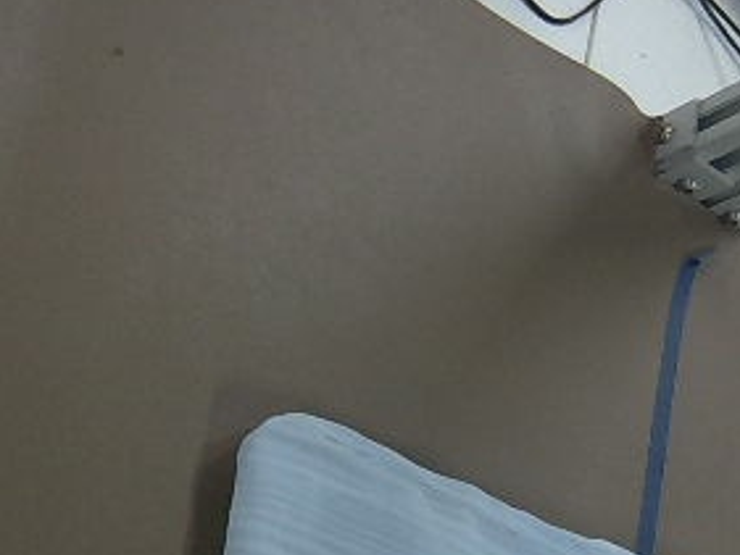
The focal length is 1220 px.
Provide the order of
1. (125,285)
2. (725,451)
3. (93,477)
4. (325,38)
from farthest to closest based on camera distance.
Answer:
(725,451) → (325,38) → (125,285) → (93,477)

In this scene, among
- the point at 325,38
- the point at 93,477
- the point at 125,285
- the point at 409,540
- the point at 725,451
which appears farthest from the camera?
the point at 725,451

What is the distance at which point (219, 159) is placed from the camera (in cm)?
44.3

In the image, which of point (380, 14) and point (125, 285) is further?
point (380, 14)

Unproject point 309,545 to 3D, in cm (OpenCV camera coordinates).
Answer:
(-2.1, 9.2, 41.4)

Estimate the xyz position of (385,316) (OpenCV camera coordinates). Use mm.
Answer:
(6, 15, 466)

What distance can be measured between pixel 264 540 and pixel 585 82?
0.277 m

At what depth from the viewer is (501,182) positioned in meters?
0.524

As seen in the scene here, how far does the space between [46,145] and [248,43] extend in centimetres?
9.8

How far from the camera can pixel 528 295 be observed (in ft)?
1.686

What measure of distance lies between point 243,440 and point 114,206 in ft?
0.295

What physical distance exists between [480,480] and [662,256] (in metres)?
0.160

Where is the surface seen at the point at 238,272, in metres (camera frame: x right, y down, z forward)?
(-0.046, -0.002, 0.433)

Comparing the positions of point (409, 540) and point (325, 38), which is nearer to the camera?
point (409, 540)

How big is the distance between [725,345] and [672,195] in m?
0.074

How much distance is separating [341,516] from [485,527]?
2.65 inches

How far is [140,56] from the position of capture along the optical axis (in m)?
0.436

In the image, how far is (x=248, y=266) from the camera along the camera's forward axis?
0.437m

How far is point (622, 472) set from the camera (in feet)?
1.695

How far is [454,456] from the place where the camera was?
46.7cm

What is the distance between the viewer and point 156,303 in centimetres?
41.0

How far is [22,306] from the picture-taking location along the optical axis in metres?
0.381

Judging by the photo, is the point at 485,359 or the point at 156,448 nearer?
the point at 156,448
